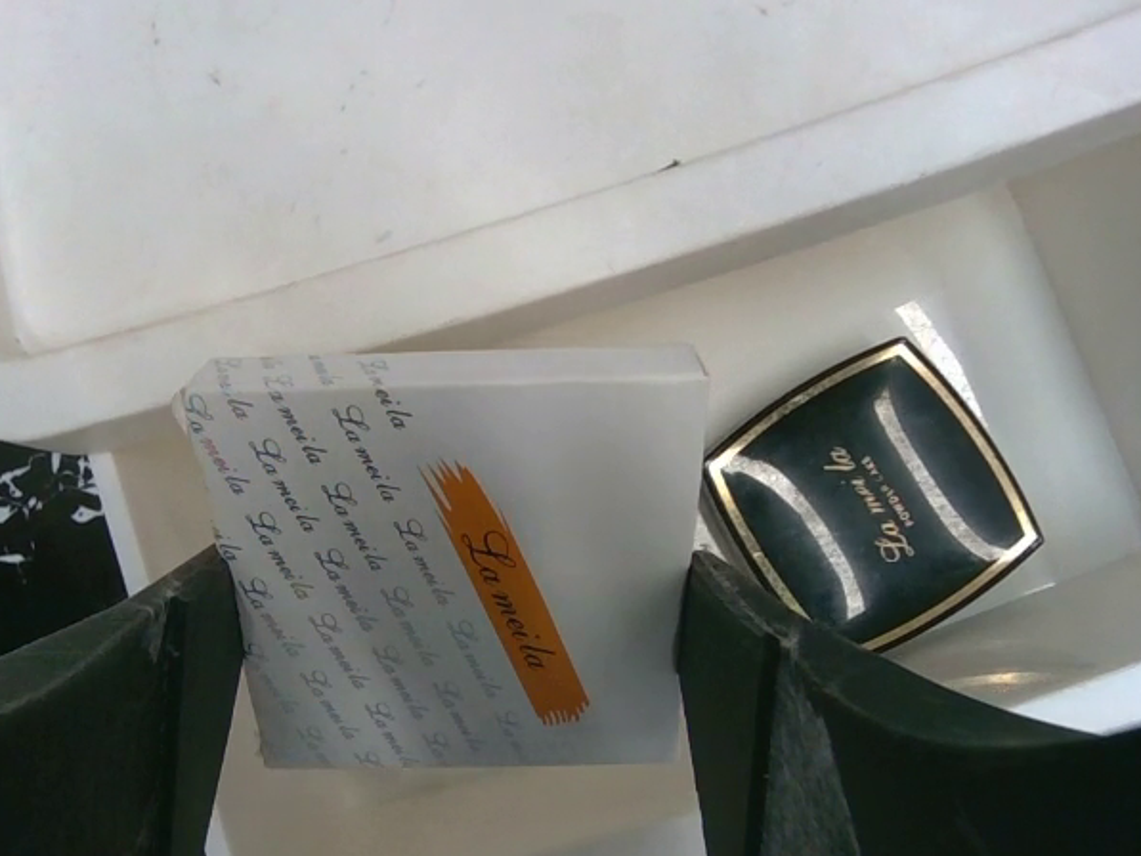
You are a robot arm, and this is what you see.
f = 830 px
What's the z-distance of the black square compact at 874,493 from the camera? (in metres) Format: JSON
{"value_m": 0.205}
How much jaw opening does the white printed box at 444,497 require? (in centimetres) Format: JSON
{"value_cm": 7.0}
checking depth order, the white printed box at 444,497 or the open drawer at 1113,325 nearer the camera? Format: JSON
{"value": "white printed box"}
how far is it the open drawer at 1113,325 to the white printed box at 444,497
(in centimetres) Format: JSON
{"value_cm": 18.3}
